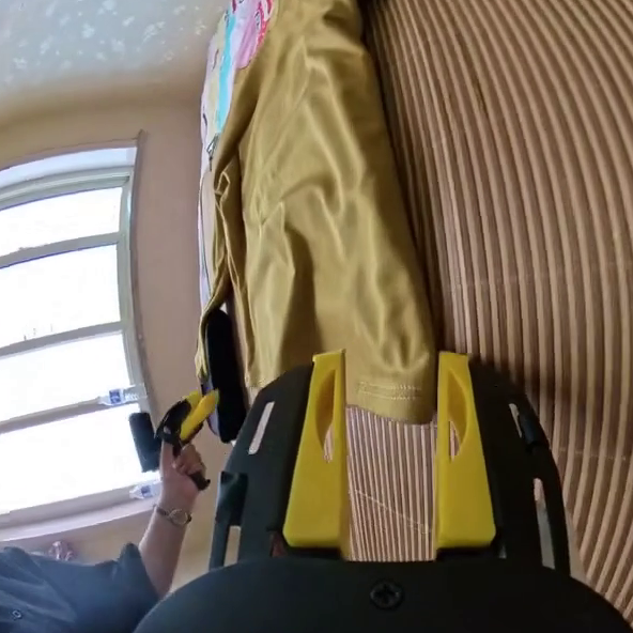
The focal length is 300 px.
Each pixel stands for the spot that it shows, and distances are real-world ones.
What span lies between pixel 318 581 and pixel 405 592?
16mm

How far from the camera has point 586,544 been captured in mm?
61

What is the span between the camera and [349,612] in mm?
35

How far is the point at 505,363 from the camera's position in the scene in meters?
0.100

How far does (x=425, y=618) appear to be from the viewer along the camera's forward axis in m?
0.031

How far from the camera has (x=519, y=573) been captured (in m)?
0.032

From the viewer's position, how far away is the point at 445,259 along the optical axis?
0.398ft

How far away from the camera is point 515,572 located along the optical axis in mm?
33

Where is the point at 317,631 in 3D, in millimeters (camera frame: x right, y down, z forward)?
(-4, 51, 33)

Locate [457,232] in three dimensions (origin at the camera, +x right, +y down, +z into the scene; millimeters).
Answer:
(57, -37, 115)

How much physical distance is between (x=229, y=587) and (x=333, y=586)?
2.0 cm

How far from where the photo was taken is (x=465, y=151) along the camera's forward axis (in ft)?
0.346
